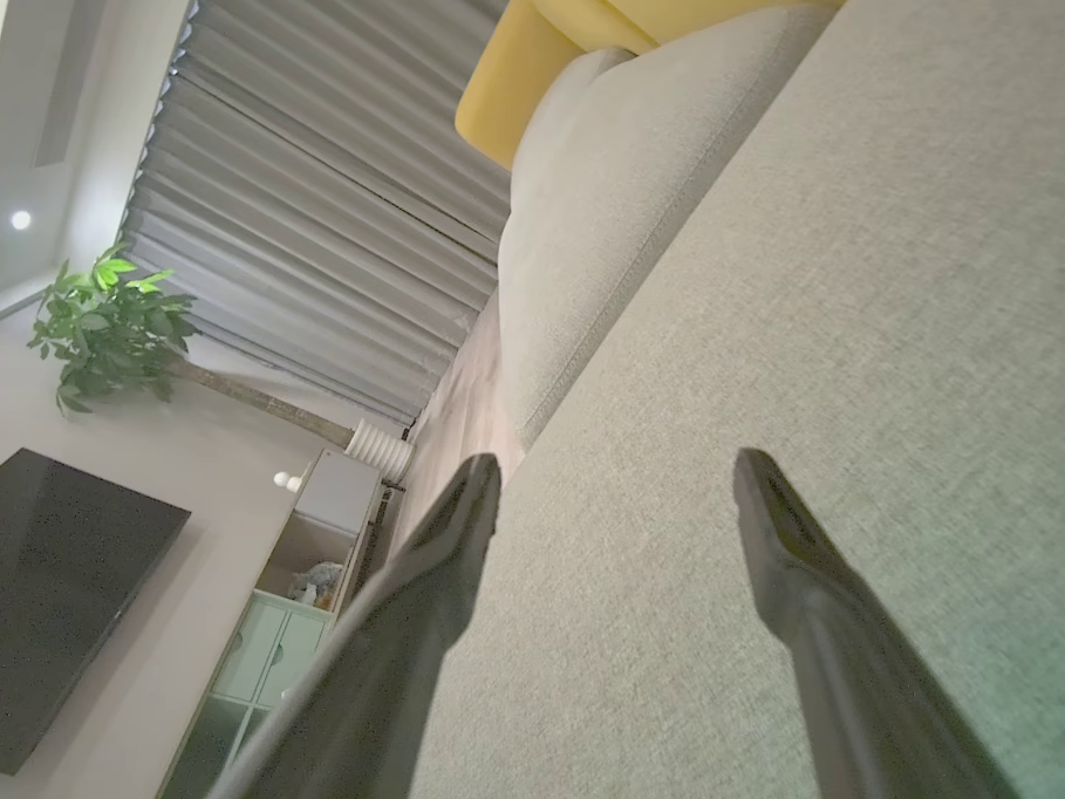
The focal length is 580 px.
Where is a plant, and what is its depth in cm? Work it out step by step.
Location: (106, 330)
Endpoints: (80, 413), (136, 269)
Apparent size = sqrt((136 - 80)^2 + (413 - 269)^2) = 155 px
True size: about 77.2 cm
Depth = focal length * true size / apparent size = 580 * 77.2 / 155 = 288.9 cm
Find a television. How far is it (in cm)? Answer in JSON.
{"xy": [0, 612], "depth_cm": 185.8}
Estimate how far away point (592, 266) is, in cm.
63.0
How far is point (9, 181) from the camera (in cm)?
260.7
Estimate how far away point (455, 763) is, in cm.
29.4
